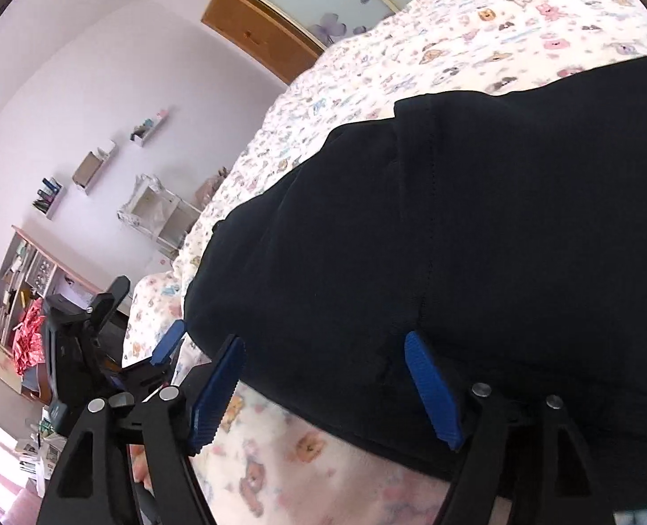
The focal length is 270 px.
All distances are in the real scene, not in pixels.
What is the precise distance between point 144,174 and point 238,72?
1.740m

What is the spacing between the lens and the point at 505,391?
72mm

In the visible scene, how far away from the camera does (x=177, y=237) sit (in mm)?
1935

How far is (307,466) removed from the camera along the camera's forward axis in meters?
0.111

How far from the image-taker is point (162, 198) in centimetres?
181.2

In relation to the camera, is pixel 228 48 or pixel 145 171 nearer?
pixel 145 171

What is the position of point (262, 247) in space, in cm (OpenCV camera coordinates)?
(-5.6, -1.4, 25.0)

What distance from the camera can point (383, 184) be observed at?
159 millimetres

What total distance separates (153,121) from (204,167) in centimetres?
71.8

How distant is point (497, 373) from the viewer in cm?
7.7

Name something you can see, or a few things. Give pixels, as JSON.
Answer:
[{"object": "cluttered bookcase", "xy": [18, 296]}]

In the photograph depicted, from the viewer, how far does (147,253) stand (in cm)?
192.8

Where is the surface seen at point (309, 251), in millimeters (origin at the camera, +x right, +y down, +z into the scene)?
(-9, -7, 183)

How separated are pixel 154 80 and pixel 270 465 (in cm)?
311.9

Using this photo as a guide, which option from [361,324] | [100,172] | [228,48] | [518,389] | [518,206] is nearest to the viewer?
[518,389]

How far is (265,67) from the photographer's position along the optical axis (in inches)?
107.36

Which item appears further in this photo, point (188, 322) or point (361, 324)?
point (188, 322)

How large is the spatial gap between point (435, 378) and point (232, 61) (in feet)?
11.699
